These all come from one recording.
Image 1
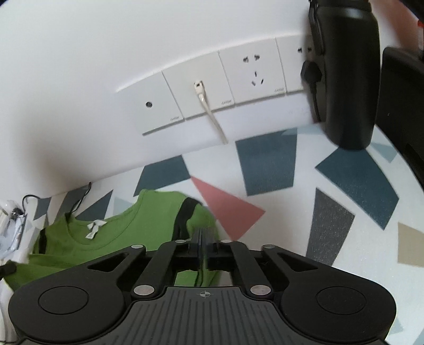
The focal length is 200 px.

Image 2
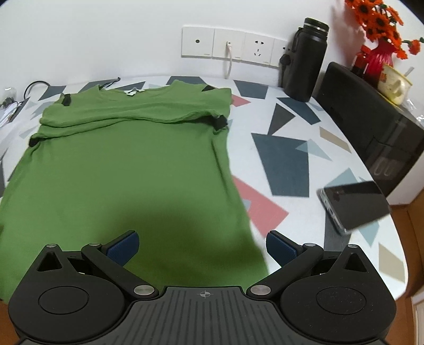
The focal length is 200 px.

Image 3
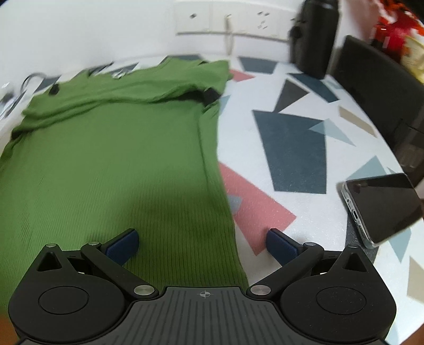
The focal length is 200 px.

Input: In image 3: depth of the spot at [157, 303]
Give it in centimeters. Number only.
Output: 5.1
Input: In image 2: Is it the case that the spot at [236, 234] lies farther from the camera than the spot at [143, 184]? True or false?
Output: False.
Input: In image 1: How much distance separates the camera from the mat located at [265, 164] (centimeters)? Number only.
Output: 26.7
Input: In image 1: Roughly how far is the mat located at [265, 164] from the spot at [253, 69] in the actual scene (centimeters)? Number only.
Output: 13.9
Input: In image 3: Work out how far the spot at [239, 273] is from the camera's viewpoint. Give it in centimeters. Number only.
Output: 13.1
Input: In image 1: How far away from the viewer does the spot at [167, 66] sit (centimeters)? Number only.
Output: 24.5
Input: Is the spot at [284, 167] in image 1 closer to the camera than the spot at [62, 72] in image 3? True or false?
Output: True.
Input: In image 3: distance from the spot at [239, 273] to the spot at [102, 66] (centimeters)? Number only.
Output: 57.8
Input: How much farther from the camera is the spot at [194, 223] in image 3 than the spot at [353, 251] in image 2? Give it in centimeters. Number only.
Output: 8.8
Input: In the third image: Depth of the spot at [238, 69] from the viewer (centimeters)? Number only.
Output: 35.8
